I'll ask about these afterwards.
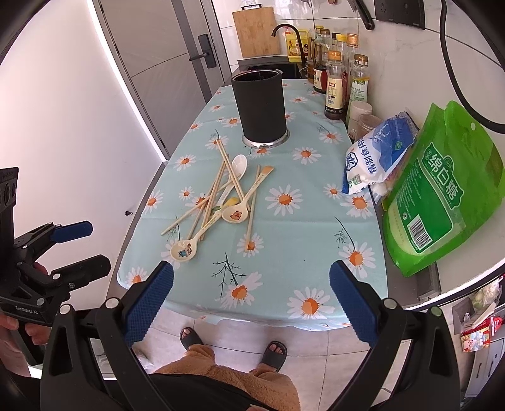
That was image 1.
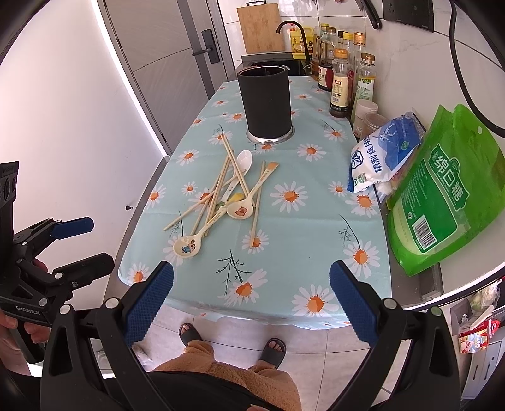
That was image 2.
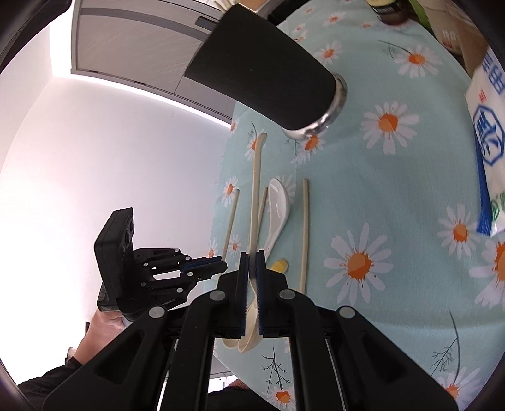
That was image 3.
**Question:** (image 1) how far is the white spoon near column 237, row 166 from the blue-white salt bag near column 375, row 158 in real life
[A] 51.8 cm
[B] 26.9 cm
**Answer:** B

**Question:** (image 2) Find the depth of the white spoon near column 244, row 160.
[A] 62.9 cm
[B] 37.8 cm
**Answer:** B

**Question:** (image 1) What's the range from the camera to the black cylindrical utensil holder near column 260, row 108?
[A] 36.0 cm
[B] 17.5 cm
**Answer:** A

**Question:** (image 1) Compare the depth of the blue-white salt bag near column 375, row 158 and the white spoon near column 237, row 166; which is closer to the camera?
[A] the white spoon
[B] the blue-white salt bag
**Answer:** B

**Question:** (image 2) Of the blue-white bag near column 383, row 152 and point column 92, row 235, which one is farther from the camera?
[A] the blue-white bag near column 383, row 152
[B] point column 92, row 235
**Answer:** B

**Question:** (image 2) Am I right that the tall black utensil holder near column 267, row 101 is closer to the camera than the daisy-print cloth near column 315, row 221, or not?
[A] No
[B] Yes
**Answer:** A

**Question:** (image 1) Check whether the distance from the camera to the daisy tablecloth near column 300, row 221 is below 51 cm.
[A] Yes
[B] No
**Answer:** A

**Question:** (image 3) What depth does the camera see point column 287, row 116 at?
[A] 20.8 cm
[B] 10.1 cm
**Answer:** A

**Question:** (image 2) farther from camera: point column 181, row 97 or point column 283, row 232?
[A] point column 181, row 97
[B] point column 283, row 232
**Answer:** A

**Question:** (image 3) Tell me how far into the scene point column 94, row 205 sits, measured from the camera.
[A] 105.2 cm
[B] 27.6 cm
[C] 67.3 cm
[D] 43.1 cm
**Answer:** A

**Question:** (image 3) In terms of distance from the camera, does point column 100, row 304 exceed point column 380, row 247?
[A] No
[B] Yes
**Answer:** B

